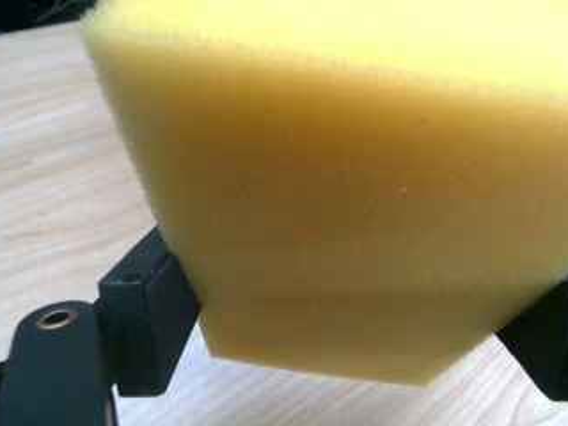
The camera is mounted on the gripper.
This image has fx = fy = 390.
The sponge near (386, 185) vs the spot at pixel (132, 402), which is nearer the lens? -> The sponge near (386, 185).
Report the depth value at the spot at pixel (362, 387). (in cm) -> 18.3 cm.
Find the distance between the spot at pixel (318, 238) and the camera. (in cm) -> 5.5 cm.
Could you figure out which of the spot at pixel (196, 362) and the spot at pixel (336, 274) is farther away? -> The spot at pixel (196, 362).
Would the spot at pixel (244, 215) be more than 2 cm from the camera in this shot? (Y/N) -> Y.
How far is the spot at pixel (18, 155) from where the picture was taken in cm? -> 26.5 cm.
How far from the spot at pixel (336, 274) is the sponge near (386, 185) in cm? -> 2.2 cm.
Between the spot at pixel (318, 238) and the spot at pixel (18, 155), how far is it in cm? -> 28.1 cm.
